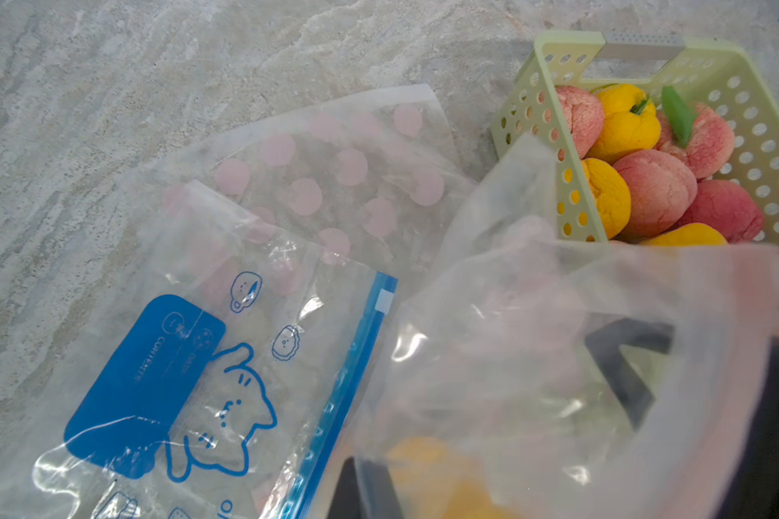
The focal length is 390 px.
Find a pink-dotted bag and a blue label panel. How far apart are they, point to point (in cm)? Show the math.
Pink-dotted bag: pixel (330, 168), depth ≈ 29.4 cm
Blue label panel: pixel (146, 380), depth ≈ 21.8 cm
Offset in the image plane ≈ 16.1 cm
Depth offset = 29.4 - 21.8 = 7.6 cm
Total distance = √(offset in the image plane² + depth offset²) = √(16.1² + 7.6²) = 17.8 cm
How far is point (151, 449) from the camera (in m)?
0.21
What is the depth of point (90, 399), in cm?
20.8
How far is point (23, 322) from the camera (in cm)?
22.5
